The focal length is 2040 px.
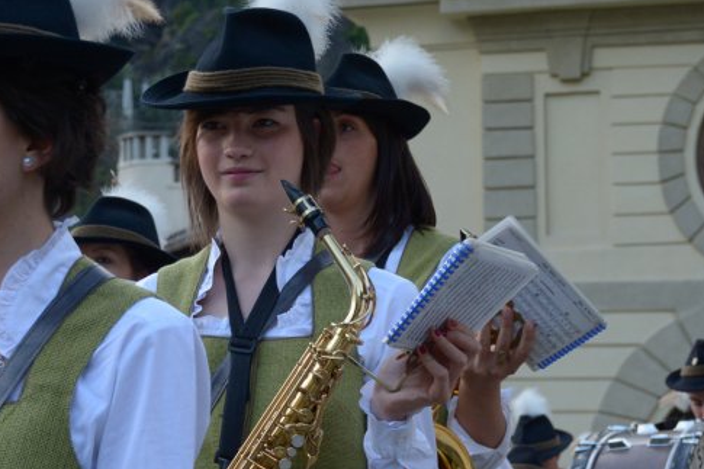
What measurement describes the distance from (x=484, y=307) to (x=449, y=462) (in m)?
0.90

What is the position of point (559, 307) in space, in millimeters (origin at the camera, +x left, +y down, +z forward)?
(-522, 182, 5128)

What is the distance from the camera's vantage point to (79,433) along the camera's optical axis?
318 centimetres

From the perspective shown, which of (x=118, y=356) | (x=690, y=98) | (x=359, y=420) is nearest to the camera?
(x=118, y=356)

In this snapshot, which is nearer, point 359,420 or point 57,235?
point 57,235

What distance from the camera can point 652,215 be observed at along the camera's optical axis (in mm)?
21662

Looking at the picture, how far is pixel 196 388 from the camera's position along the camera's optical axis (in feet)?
10.9

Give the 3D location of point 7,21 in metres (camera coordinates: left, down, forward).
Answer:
(0.57, -0.35, 3.33)

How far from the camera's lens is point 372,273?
474 centimetres

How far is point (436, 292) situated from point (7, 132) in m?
1.07

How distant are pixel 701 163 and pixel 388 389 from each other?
17.8 meters

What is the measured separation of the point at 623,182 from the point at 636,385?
2.16m

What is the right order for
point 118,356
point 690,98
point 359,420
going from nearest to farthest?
point 118,356 < point 359,420 < point 690,98

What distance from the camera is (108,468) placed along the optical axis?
3.15 metres

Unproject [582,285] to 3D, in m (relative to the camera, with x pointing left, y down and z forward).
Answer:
(-2.45, 0.54, 21.70)

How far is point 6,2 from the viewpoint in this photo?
132 inches

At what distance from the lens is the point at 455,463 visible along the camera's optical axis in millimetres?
5056

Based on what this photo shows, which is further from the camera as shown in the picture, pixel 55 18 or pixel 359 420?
pixel 359 420

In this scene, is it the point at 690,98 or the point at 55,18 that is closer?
the point at 55,18

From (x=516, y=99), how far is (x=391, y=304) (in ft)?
56.7

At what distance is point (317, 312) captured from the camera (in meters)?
4.56

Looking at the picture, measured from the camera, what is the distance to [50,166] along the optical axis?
3427mm

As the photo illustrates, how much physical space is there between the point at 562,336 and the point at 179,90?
1149mm
